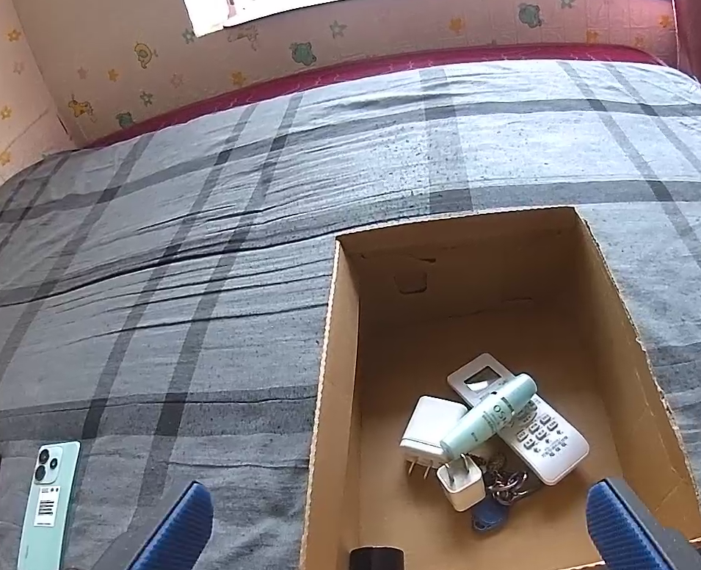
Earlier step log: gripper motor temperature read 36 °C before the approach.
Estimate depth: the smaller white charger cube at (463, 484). 287 millimetres
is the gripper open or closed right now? Open, jaws wide apart
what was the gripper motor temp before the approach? 36 °C
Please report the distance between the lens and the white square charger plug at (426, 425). 335 millimetres
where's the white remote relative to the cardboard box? The white remote is inside the cardboard box, partly under a pale green tube.
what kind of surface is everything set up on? It's a bed covered with a grey plaid sheet.
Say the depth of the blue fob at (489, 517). 287 millimetres
